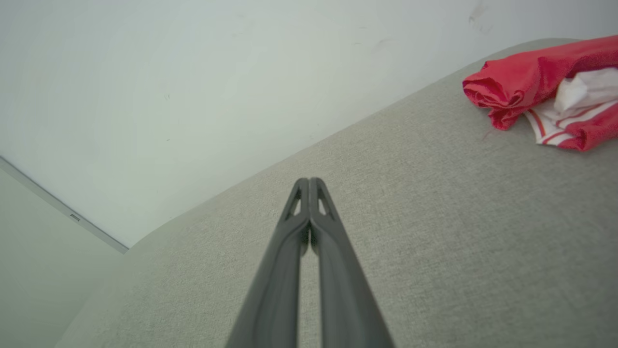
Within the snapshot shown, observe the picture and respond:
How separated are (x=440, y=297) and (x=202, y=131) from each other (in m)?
0.705

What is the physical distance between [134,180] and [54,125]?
0.292m

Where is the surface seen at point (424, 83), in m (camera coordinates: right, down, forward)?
(0.293, -0.221, 0.583)

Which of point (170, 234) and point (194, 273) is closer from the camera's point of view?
point (194, 273)

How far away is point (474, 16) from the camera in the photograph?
50.1 centimetres

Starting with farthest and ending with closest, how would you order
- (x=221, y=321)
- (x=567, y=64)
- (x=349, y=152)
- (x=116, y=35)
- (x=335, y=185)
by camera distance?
(x=116, y=35)
(x=349, y=152)
(x=335, y=185)
(x=221, y=321)
(x=567, y=64)

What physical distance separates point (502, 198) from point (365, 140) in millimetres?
205

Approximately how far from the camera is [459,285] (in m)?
0.161

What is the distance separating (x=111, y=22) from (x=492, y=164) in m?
0.831

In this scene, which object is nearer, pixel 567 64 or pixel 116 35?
pixel 567 64

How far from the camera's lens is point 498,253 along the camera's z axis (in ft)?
0.531

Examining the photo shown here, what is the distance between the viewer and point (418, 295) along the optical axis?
0.170 m

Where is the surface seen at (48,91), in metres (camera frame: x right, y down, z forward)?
(-0.778, -0.244, 0.665)

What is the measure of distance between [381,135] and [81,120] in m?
0.896

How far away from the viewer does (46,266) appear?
791mm

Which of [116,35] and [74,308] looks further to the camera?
[74,308]

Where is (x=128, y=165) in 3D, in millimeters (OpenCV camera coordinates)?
(-611, -23, 791)

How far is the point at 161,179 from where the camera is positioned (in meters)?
0.813

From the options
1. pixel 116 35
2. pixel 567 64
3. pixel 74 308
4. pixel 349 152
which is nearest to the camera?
pixel 567 64

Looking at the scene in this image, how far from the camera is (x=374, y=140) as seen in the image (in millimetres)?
352

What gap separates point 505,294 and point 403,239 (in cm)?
7.7

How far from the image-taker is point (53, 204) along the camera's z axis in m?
0.879

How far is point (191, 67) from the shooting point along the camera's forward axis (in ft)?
1.982
